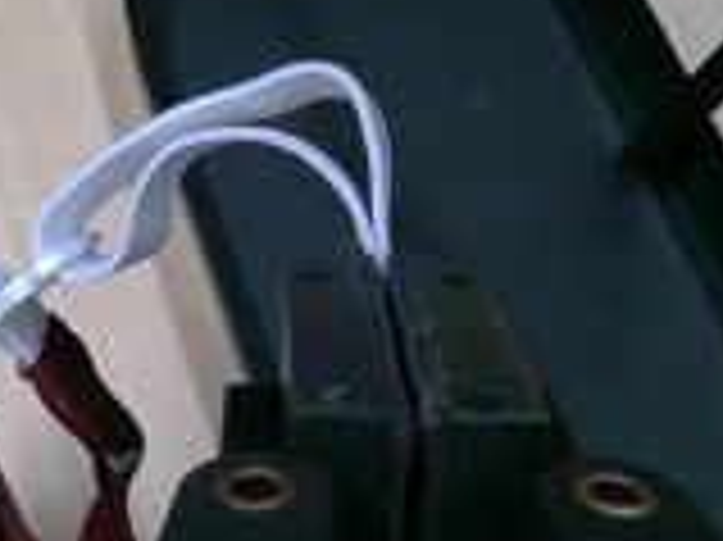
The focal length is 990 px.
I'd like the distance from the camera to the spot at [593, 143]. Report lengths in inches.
about 12.9 in
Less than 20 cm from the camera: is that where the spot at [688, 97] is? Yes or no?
no
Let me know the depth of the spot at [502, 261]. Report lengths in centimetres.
about 30.9 cm
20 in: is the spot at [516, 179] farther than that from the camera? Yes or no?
no
